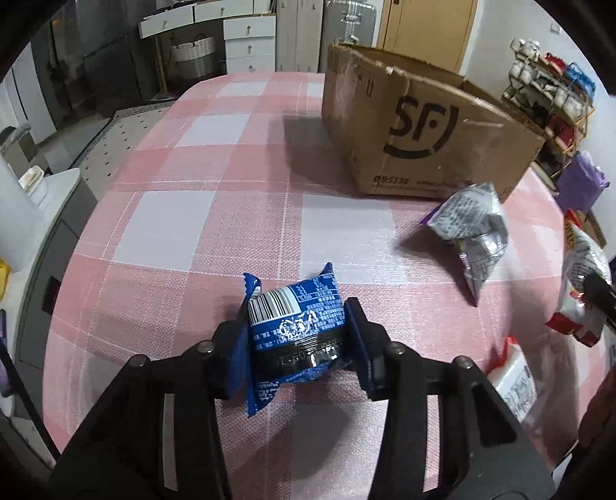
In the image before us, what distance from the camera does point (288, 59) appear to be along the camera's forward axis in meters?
1.554

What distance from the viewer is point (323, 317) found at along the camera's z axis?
109mm

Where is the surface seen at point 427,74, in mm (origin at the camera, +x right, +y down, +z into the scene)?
(191, -254, 253)

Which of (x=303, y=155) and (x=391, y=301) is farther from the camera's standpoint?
(x=303, y=155)

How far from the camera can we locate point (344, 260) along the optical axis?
18.3cm

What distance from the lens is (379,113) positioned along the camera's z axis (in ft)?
0.505

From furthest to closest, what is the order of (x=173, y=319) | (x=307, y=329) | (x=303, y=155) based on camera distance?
(x=303, y=155)
(x=173, y=319)
(x=307, y=329)

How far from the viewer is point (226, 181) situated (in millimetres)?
228

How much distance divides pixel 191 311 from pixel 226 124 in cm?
26.7

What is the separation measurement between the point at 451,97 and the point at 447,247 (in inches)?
5.35

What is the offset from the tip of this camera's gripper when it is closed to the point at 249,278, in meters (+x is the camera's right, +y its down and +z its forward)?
(-0.031, -0.013, 0.011)

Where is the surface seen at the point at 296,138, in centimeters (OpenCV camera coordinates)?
(-0.6, -13.2, 28.2)

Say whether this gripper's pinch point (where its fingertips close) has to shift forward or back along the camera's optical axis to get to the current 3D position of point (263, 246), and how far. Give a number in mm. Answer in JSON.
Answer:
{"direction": "forward", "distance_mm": 55}

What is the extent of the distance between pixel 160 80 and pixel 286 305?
2.625 m

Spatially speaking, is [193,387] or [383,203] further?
[383,203]

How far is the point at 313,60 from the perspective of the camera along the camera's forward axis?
1.549 m

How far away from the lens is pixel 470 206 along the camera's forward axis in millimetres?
158

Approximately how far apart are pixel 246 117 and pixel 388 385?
362 millimetres

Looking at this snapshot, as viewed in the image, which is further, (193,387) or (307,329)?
(307,329)

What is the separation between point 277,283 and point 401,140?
0.149 metres

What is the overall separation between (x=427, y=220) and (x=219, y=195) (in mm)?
189

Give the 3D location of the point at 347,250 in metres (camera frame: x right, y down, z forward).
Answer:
(0.037, 0.007, 0.188)

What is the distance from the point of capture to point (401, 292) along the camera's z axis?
168 millimetres

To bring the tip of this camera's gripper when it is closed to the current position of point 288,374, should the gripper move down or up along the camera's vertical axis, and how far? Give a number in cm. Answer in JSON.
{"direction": "down", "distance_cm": 2.5}

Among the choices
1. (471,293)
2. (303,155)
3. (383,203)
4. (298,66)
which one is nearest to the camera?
(471,293)

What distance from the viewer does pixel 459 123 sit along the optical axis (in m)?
0.148

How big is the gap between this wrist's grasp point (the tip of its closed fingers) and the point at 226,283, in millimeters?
65
